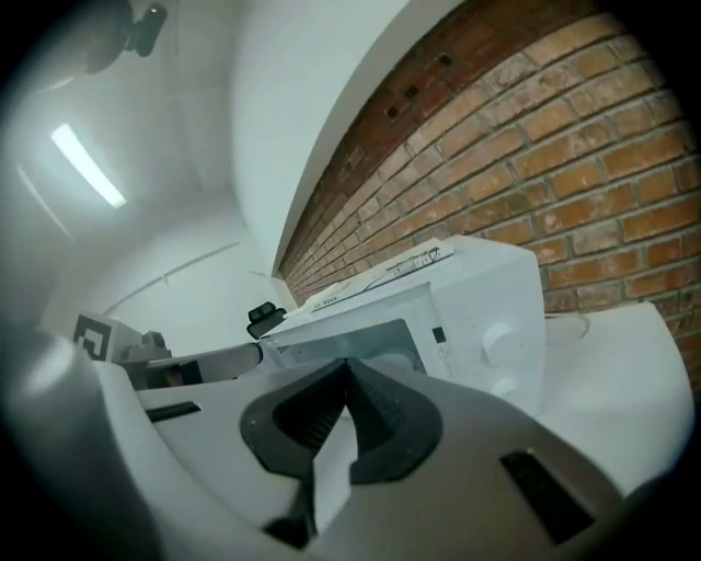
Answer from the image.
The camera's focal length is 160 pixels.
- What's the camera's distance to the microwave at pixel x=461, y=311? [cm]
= 15
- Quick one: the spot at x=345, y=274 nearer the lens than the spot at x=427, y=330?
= no
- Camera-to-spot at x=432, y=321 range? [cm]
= 18
